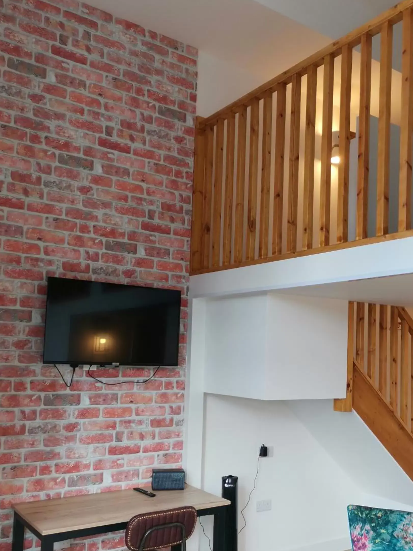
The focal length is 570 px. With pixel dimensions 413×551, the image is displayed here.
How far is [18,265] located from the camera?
3.33 metres

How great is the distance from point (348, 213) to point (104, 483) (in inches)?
86.0

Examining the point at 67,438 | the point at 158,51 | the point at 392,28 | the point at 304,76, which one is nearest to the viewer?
the point at 392,28

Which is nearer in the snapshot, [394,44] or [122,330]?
[122,330]

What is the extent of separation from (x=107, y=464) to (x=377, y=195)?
2276 millimetres

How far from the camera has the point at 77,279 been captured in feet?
11.1

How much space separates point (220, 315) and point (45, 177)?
55.0 inches

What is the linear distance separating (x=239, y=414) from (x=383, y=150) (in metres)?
2.25

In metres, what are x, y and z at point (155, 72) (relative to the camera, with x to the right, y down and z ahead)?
(-0.34, -1.37, 3.98)

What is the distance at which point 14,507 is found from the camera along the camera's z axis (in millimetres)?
3100

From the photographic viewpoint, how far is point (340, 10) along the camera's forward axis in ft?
14.1

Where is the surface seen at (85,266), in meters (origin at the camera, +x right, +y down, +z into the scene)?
(-0.75, -0.05, 3.58)

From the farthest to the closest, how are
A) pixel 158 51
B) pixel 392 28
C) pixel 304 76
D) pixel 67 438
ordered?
pixel 304 76 → pixel 158 51 → pixel 67 438 → pixel 392 28

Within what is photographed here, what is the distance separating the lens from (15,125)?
3403 millimetres

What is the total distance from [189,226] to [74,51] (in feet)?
4.26

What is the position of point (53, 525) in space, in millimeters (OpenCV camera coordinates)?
(-755, 1233, 2763)

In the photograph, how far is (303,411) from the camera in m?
4.37

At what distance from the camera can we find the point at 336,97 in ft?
16.7

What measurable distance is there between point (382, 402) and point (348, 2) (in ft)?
9.67

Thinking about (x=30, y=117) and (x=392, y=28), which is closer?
(x=392, y=28)

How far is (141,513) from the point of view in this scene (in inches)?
112

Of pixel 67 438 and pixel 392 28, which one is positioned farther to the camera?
pixel 67 438

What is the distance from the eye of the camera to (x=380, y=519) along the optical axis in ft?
9.80
